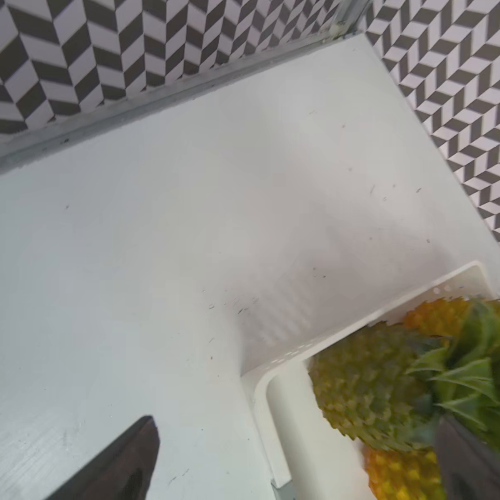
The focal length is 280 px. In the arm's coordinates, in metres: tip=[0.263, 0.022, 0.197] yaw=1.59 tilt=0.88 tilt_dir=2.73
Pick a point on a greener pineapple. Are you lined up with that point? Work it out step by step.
Greener pineapple: at (370, 390)
Going straight down, the gripper lands at: (184, 383)
Offset right in the picture ≈ 0.126 m
Offset up in the picture ≈ -0.003 m
Picture right, in the arm's axes = (cos(yaw), sin(yaw)) = (cos(1.59), sin(1.59)) = (-0.019, 1.000)
Picture up, in the arm's axes = (-sin(yaw), cos(yaw)) = (-1.000, -0.019)
Move = offset right × picture right + offset up × picture up = 0.126 × (-0.019, 1.000) + (-0.003) × (-1.000, -0.019) = (0.001, 0.126) m
Target = tip + move = (0.263, 0.022) + (0.001, 0.126) = (0.264, 0.148) m
Length of the move = √(0.001² + 0.126²) = 0.126 m
Lined up (within 0.02 m)? 0.126 ≥ 0.02, so no
